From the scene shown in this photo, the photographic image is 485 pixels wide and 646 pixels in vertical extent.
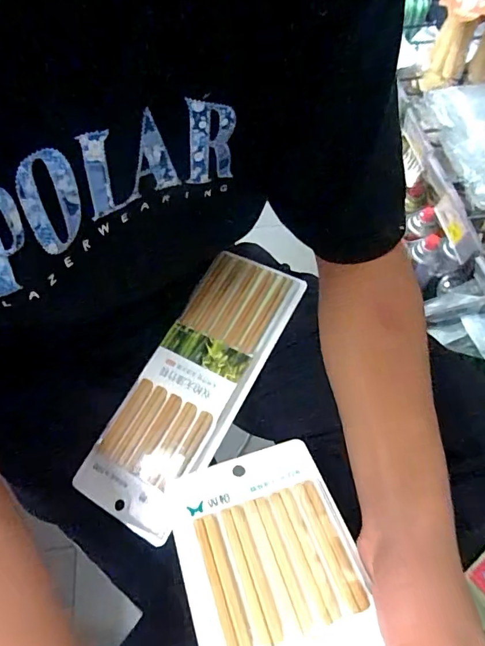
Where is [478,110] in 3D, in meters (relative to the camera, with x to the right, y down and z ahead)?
(0.333, -0.299, 0.622)

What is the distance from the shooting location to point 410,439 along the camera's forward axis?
292 millimetres

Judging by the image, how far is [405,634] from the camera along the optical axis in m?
0.226

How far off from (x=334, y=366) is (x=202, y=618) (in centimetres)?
20.0

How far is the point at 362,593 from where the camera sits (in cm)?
25.8

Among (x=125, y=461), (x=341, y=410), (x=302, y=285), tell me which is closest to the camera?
(x=341, y=410)

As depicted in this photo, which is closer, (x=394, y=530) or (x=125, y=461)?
(x=394, y=530)

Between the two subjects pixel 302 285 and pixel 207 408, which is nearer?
pixel 207 408

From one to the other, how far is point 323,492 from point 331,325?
0.137 meters

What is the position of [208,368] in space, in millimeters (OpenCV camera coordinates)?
(-33, 44, 425)

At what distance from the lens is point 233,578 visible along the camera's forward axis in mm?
263

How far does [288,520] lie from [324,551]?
28 millimetres

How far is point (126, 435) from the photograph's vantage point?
0.417 metres

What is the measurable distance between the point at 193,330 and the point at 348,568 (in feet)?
0.842

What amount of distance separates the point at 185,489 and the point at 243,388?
102 mm

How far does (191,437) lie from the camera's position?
0.403 meters

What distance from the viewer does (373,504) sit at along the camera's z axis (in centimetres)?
28.4

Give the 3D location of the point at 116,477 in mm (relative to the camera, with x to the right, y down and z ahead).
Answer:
(-118, 145, 413)

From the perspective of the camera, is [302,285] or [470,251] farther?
[470,251]

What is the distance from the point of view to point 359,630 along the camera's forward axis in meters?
0.244

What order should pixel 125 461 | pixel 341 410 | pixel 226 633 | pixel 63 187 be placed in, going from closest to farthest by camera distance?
1. pixel 226 633
2. pixel 63 187
3. pixel 341 410
4. pixel 125 461

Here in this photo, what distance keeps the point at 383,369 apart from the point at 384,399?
0.024 m

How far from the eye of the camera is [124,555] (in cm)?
40.5
